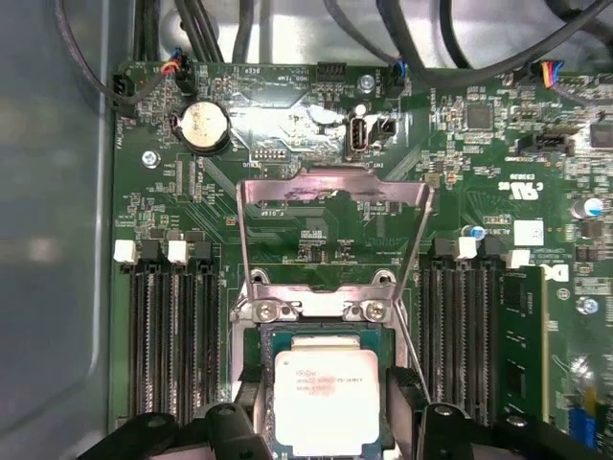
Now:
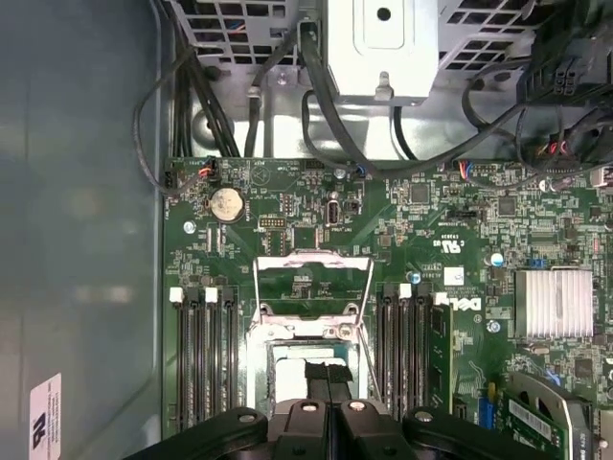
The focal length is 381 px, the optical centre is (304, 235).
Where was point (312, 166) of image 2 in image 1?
[327, 74]
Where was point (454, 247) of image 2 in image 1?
[528, 192]
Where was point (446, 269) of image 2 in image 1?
[518, 223]
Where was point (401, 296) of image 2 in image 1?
[461, 256]
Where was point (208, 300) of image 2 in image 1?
[173, 259]
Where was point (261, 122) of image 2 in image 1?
[255, 25]
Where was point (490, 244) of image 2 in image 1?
[580, 189]
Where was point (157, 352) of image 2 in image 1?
[100, 338]
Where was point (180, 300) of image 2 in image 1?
[132, 259]
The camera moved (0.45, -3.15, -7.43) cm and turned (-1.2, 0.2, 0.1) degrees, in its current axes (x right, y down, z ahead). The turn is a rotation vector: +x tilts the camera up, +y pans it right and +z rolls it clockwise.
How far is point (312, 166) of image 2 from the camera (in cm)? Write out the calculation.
In image 1: (327, 74)
Lens distortion: small
Corrected for the turn = (327, 74) rotated by (1.2, -0.2, -0.1) degrees = (326, 65)
Parallax in y = 65 - 166 = -101 px
Pixels from centre = 65 - 235 = -170 px
Depth = (focal length * move down - pixels from centre * move ahead) / parallax = (381 * (-3.15) - (-170) * (-7.43)) / (-101) = (-1200.15 - 1263.1) / (-101) = -2463.25 / (-101) = 24.4 cm
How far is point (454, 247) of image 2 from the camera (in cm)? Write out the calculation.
In image 1: (528, 192)
Lens distortion: small
Corrected for the turn = (528, 192) rotated by (1.2, -0.2, -0.1) degrees = (527, 184)
Parallax in x = 527 - 454 = 73 px
Pixels from centre = 527 - 304 = 223 px
Depth = (focal length * move right - pixels from centre * move ahead) / parallax = (381 * 0.45 - 223 * (-7.43)) / 73 = (171.45 - (-1656.89)) / 73 = 1828.34 / 73 = 25.0 cm
